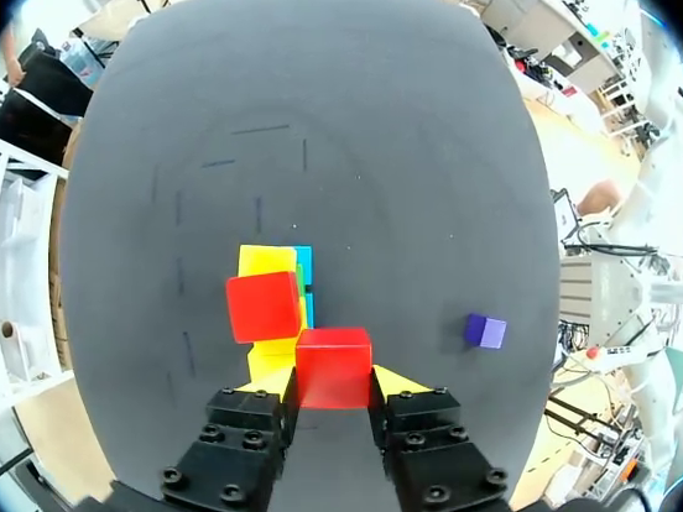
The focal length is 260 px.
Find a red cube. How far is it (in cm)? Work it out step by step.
Location: (334, 367)
Endpoints: (295, 371), (372, 367)
Size in pixels = √((372 - 295)² + (371 - 367)²) = 77 px
Physical size ≈ 3.2 cm
Distance = focal length · physical size / size in pixels = 260 · 3.2 / 77 = 10.8 cm
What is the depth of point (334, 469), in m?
0.230
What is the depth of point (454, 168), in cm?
24.6
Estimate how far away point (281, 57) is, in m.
0.231
